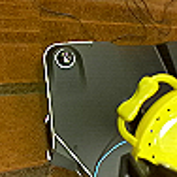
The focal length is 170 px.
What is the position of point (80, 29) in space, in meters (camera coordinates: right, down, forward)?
(-0.039, -0.285, 0.825)

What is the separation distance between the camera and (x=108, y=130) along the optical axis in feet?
1.420

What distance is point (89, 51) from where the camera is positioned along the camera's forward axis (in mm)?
501

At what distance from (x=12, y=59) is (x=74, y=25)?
0.318m

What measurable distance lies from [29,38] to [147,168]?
748mm

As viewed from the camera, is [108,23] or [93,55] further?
[108,23]

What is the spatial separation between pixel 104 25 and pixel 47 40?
0.975 feet

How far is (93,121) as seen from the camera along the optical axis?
436 mm

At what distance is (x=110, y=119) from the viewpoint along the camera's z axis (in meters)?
0.448

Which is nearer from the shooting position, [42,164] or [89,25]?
[42,164]

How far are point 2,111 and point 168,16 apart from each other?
101.2cm

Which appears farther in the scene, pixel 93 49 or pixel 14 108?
pixel 14 108

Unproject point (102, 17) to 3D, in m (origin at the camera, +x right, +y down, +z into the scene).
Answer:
(0.074, -0.363, 0.874)

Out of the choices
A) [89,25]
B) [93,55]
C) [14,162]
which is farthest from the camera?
[89,25]

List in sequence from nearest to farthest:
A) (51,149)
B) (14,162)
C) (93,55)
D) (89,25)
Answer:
(51,149) < (93,55) < (14,162) < (89,25)

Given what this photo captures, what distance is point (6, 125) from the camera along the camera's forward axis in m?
0.667

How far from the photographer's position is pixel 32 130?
0.680 metres

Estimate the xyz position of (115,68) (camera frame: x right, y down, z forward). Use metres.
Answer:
(0.083, -0.060, 0.510)

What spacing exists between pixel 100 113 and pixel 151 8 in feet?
2.697

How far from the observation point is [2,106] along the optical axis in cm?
67.9

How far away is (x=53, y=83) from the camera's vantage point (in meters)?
0.449

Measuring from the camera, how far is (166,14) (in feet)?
3.254

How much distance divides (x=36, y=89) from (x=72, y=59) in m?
0.309
